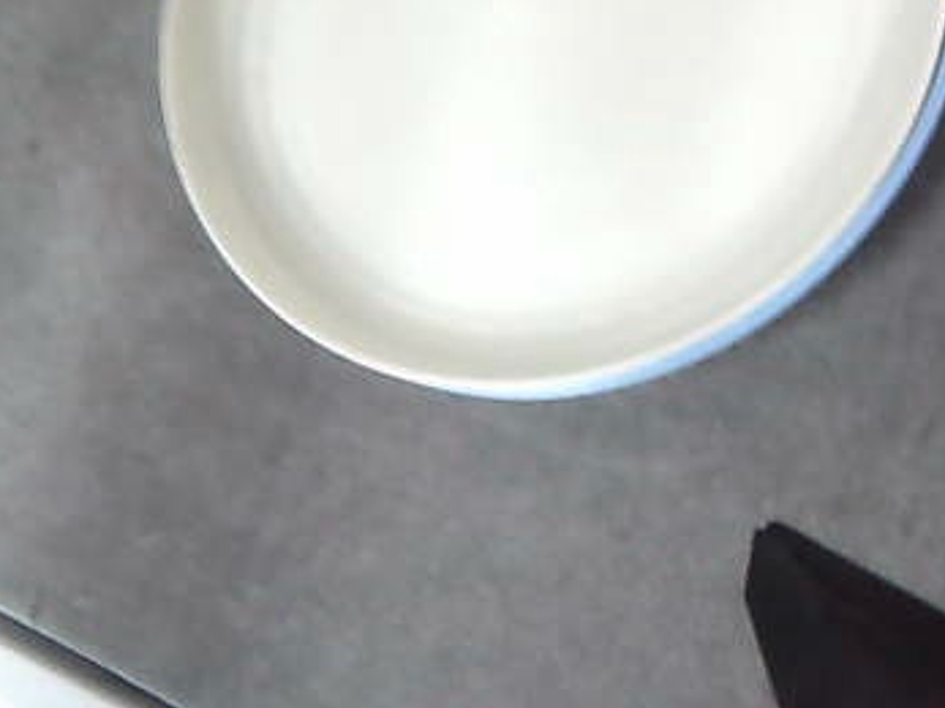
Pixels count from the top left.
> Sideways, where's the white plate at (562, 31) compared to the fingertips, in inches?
2.8 in to the right, approximately.
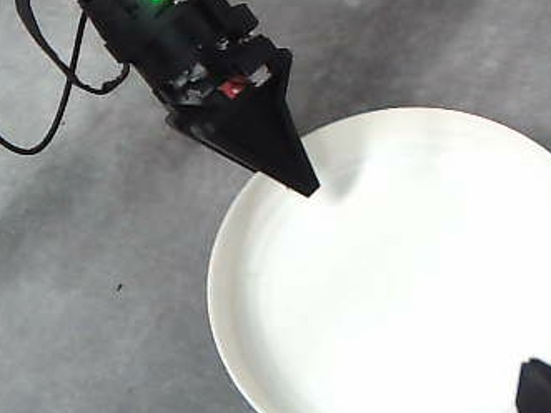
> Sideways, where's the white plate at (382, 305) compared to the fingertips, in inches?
3.0 in to the right, approximately.
